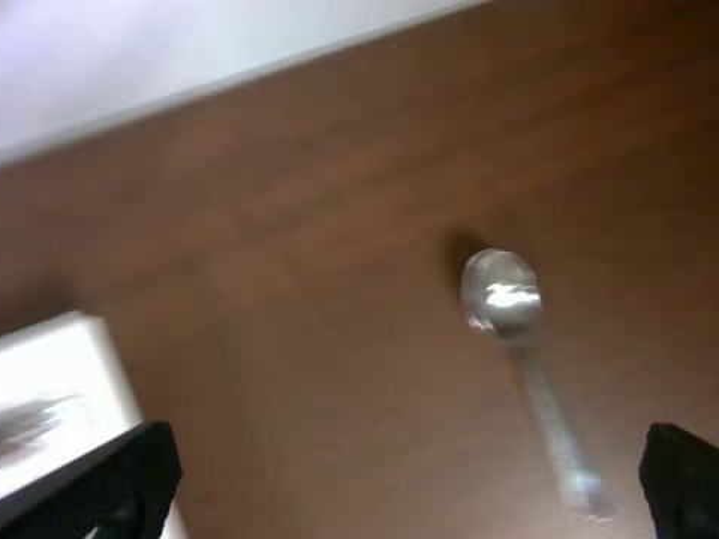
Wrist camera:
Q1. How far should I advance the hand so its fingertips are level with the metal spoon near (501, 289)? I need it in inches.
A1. 8.2 inches forward.

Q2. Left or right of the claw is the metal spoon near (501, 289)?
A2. I'd say right.

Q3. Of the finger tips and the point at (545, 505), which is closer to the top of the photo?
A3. The finger tips are closer to the top edge than the point at (545, 505).

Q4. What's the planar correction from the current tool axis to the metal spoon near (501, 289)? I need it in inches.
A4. Shift 2.4 inches right and 2.9 inches down.

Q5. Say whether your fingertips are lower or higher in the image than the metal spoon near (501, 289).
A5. In the image, the fingertips appear lower than the metal spoon near (501, 289).

